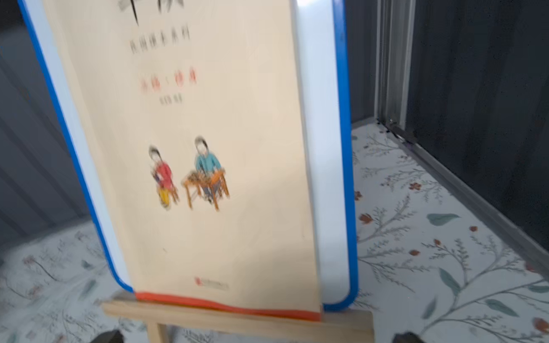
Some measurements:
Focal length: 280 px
the surface at (289, 291) depth value (centimeters) = 18.4
farther object (the surface at (509, 333) | the surface at (259, 245)) = surface at (509, 333)
true distance the surface at (509, 333) to the surface at (259, 245) (centimeters) = 23.9
nearest pick (the surface at (210, 301), the surface at (410, 37)) = surface at (210, 301)
estimated depth of the surface at (367, 320) (centimeters) = 18.6
the surface at (221, 236) range from camera (centimeters) = 18.7
